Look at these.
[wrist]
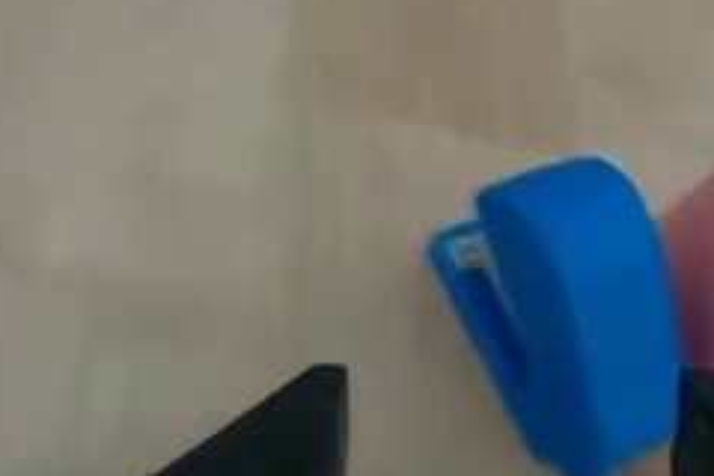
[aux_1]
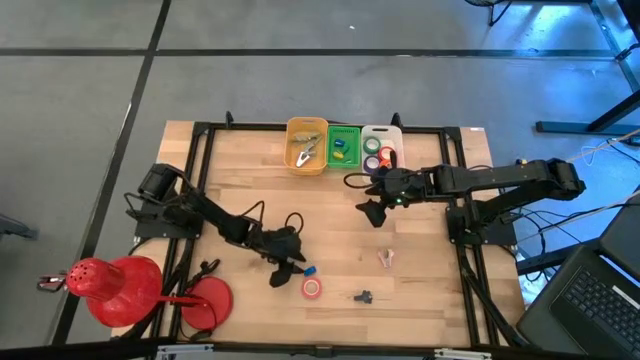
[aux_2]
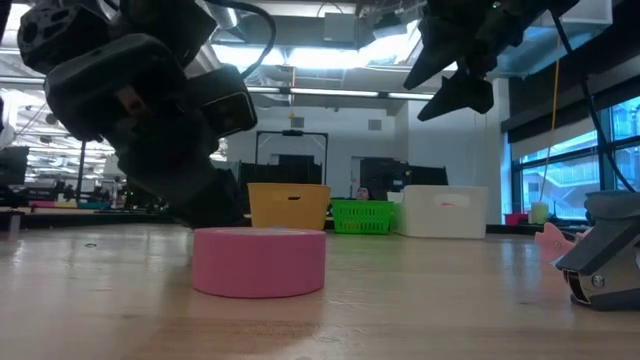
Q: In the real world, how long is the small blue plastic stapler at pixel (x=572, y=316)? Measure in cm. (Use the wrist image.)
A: 4 cm
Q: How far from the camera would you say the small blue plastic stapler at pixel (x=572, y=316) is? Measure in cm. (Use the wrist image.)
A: 11 cm
